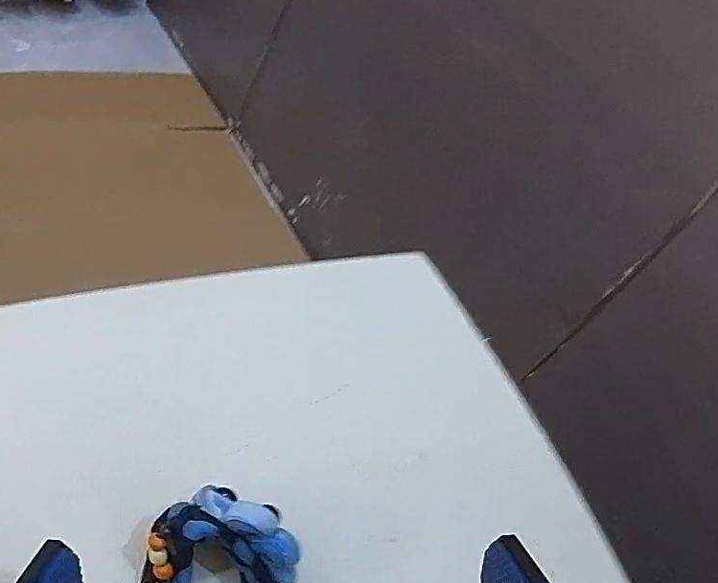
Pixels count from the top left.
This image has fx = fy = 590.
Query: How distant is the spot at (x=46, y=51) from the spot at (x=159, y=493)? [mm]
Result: Best guess: 1305 mm.
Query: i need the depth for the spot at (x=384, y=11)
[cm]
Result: About 81.7 cm.
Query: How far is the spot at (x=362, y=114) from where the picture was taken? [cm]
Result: The camera is 87.7 cm from the spot at (x=362, y=114).
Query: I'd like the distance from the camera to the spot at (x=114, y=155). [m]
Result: The spot at (x=114, y=155) sits about 0.968 m away.
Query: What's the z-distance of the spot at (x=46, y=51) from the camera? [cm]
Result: Maybe 112.7 cm.
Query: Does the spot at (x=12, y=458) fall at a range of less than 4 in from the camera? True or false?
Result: false
